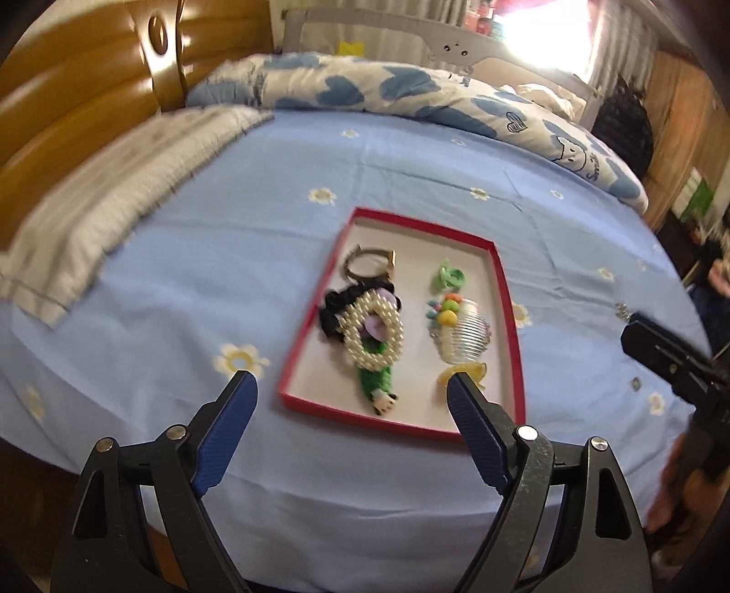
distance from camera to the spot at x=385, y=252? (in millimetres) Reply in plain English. It's about 345 mm away.
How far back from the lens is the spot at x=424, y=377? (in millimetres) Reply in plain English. 256 mm.
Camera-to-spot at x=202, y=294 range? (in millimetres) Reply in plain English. 288 mm from the camera.
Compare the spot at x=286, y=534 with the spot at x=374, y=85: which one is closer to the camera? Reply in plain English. Pretty sure it's the spot at x=286, y=534.
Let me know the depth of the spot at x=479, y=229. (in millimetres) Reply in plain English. Approximately 431 mm.
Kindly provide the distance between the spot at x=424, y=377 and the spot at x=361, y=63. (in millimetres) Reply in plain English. Roughly 1007 mm.
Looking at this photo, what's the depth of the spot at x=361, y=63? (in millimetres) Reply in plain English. Around 719 mm.
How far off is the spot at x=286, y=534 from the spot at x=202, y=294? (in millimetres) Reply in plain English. Just about 257 mm.
